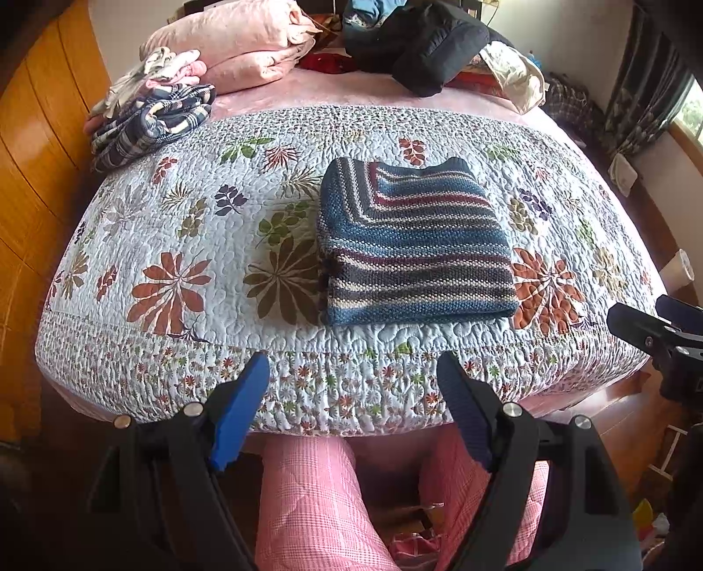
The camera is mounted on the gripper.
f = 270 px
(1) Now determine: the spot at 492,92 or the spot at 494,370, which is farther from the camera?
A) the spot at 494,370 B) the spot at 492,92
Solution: B)
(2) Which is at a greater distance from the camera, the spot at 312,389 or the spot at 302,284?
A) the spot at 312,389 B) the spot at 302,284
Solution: B)
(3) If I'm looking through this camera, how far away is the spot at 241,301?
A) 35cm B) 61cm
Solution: A)
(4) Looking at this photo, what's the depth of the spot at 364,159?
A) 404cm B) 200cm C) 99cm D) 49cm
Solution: D)
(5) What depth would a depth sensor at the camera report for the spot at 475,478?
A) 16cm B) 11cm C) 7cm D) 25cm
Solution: D)
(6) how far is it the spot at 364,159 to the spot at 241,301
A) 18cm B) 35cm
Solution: B)
